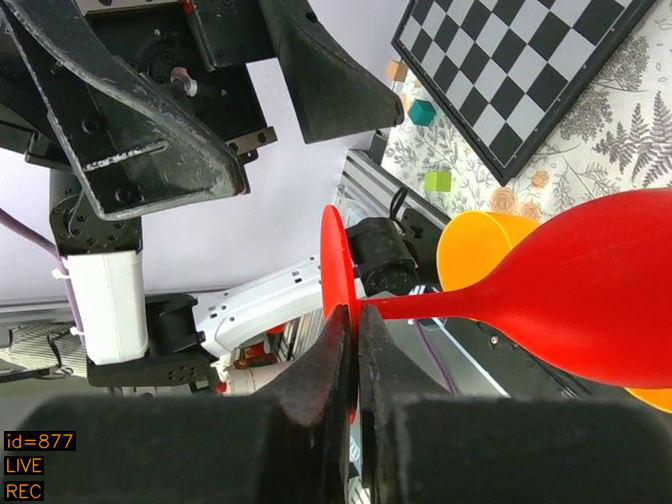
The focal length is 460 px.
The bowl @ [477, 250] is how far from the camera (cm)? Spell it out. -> thirty-seven centimetres
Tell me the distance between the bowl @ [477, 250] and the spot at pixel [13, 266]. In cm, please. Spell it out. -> sixty-eight centimetres
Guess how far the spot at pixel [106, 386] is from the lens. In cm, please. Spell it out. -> forty-eight centimetres
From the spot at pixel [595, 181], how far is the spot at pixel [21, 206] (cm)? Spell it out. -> seventy-three centimetres
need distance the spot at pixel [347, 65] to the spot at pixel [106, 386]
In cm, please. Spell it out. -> forty-two centimetres
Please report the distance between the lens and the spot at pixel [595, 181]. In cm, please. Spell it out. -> forty-three centimetres
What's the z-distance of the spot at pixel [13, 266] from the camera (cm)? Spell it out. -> sixty-nine centimetres
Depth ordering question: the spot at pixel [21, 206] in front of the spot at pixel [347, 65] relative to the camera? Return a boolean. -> false
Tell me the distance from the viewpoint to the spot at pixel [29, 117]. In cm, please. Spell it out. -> twenty-six centimetres
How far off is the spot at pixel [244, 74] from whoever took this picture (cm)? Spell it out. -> twenty-six centimetres
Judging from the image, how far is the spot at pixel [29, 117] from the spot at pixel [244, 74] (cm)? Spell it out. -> twelve centimetres
